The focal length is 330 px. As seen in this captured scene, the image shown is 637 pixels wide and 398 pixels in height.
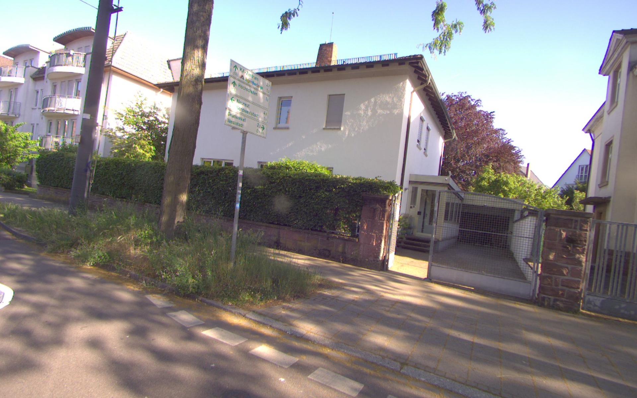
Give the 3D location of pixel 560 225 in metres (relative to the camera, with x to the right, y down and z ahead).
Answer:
(4.55, 0.32, 6.19)

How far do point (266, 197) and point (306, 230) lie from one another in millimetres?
1556

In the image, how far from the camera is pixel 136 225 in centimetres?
709

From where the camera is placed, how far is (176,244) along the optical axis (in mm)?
5805

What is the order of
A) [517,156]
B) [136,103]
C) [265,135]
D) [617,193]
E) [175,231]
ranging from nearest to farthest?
[265,135]
[175,231]
[617,193]
[136,103]
[517,156]

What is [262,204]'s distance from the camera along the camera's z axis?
9490 mm

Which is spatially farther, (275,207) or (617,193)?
(617,193)

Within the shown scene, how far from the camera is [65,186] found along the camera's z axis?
1502cm

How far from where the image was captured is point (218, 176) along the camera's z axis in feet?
35.0

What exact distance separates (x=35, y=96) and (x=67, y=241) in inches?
1176

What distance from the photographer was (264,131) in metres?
5.96

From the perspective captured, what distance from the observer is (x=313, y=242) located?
867 centimetres

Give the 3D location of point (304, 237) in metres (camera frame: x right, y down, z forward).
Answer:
(-0.43, 0.77, 8.83)

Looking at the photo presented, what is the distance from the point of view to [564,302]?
20.0 feet

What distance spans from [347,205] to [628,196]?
12276 millimetres

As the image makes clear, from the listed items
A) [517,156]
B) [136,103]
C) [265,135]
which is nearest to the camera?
[265,135]

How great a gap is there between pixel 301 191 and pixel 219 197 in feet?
9.71

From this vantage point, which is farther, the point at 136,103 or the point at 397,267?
the point at 136,103

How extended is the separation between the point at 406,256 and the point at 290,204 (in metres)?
4.68

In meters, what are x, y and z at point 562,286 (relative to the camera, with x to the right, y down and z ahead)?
(4.54, 1.41, 6.12)

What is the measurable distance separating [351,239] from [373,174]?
567cm

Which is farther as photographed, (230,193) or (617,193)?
(617,193)

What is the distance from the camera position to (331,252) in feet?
27.5
